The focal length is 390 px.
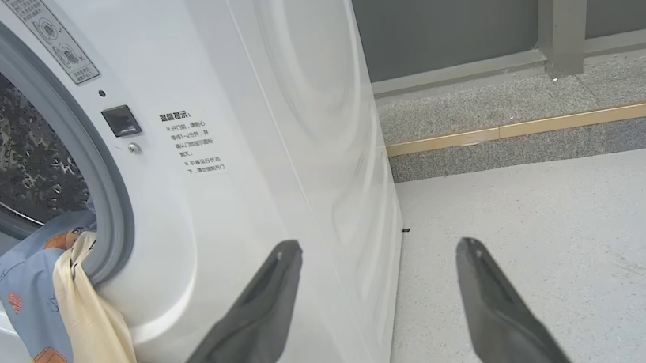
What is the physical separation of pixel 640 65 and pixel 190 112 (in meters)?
1.143

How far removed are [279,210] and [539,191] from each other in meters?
0.721

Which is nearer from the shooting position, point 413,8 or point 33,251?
point 33,251

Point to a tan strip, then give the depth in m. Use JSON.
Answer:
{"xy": [626, 113], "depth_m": 0.799}

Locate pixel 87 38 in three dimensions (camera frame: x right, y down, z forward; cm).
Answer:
(-14.7, -9.0, 26.6)

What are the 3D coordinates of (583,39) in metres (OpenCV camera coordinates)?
(0.674, -0.373, 0.931)

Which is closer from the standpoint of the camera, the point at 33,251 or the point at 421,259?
the point at 33,251

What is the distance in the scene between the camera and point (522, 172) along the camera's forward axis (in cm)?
89.7

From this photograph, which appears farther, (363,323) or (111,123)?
(363,323)

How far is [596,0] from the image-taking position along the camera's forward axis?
95.1cm

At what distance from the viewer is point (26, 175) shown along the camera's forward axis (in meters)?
0.534

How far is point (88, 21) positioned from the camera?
25.9cm

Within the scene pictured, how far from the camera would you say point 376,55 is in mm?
1170

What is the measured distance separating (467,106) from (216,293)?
0.848 meters

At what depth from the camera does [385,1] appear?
108.8 cm

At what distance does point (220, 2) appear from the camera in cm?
27.5

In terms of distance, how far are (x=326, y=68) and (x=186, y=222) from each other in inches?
9.28

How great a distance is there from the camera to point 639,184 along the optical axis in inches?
28.88
